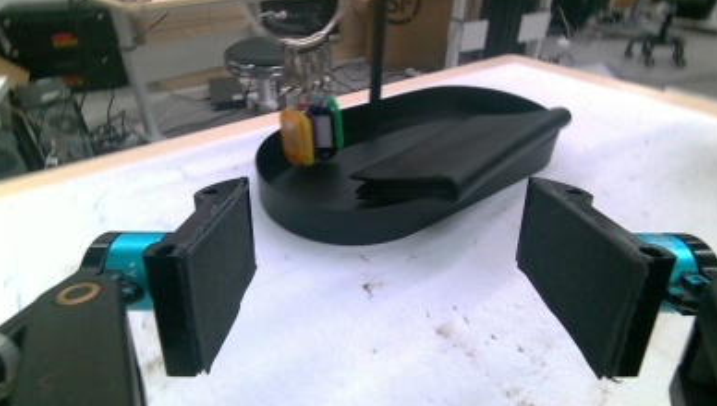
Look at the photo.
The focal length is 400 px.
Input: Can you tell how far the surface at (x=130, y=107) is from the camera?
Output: The surface at (x=130, y=107) sits about 202.3cm away.
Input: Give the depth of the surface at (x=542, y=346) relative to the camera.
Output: The surface at (x=542, y=346) sits about 20.8cm away.
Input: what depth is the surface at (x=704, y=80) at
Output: 245.6cm, roughly.
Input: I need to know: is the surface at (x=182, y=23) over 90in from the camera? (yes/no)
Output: no
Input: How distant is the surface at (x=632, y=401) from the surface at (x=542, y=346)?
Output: Approximately 4.2cm.
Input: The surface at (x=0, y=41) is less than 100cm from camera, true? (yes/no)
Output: no
